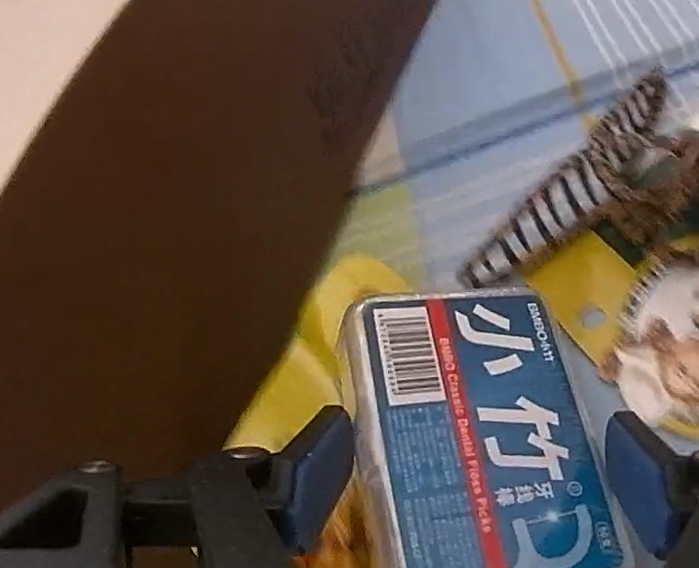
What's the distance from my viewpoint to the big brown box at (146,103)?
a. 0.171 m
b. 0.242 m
a
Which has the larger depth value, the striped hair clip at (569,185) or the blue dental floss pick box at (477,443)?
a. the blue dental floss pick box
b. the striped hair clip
b
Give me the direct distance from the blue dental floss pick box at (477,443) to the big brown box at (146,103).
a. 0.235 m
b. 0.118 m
b
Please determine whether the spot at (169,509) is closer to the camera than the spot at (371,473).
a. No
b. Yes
b
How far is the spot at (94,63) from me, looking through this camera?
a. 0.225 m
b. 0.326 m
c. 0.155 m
c
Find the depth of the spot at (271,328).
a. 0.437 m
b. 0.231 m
b
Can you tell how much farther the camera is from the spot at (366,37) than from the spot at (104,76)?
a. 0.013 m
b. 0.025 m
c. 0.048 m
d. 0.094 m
d
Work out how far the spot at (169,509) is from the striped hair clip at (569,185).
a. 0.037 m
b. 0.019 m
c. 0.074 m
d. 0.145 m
d
